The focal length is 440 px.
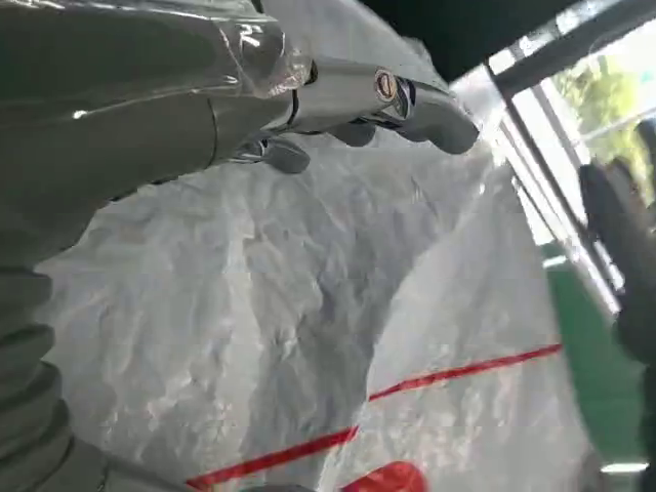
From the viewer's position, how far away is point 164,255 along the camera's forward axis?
0.20 metres

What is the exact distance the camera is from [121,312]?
7.15 inches

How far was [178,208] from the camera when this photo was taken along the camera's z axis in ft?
0.69

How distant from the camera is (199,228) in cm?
21.4

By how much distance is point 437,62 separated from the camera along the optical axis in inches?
13.69

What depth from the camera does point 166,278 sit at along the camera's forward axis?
0.20 meters
